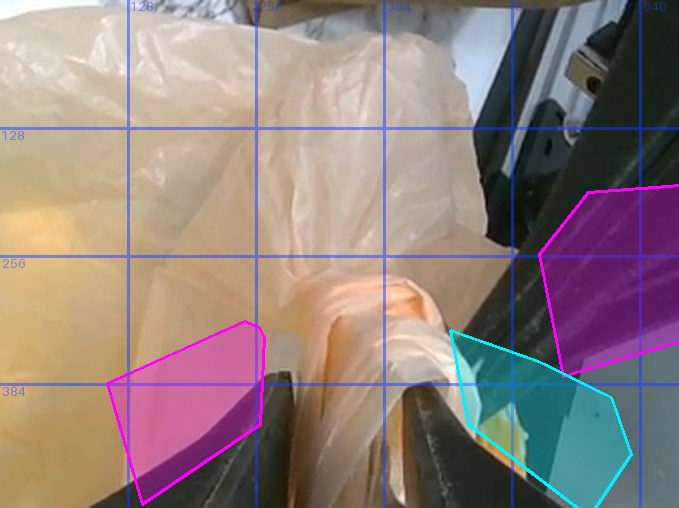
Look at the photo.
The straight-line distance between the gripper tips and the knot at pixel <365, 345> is 1.9 centimetres.
